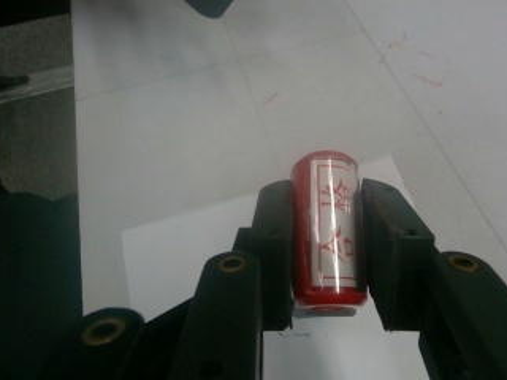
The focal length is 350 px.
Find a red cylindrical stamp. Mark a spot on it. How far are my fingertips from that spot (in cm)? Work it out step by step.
Where the fingertips would meet: pixel (322, 209), depth ≈ 11.2 cm
Red cylindrical stamp: pixel (330, 279), depth ≈ 8.2 cm
Forward = object depth − fingertip depth = 8.2 − 11.2 = -3.0 cm
Right of the fingertips ≈ -0.1 cm
Down from the fingertips ≈ 1.5 cm
Straight-line distance = √(forward² + right² + down²) = √((-3.0)² + (-0.1)² + 1.5²) = 3.4 cm
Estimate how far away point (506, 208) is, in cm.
17.8
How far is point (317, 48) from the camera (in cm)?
23.6
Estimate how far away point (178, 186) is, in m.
0.185
